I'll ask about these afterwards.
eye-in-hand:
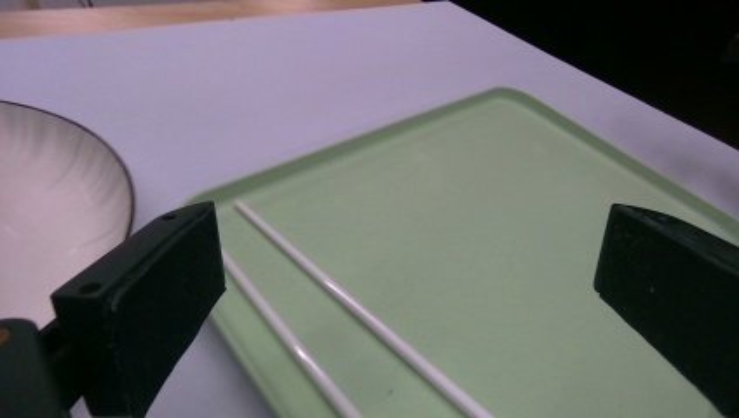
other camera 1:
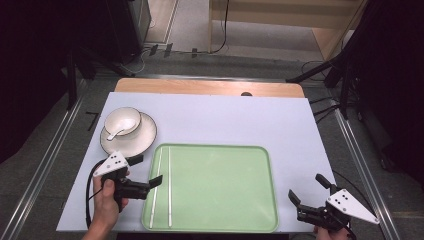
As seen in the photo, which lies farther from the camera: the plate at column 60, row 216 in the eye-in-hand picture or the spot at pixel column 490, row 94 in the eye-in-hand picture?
The spot at pixel column 490, row 94 in the eye-in-hand picture.
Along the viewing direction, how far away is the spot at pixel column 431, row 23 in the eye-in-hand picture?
53.1 cm.
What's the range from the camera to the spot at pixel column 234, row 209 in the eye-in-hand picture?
21.9 cm.
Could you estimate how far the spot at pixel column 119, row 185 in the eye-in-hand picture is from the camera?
18.3 cm.
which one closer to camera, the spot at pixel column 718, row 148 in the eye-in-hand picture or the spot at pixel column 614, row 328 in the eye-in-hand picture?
The spot at pixel column 614, row 328 in the eye-in-hand picture.
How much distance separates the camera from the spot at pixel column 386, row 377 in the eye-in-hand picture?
17.3 cm.
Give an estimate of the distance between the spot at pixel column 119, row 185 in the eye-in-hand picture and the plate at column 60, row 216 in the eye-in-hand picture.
3.5 cm.
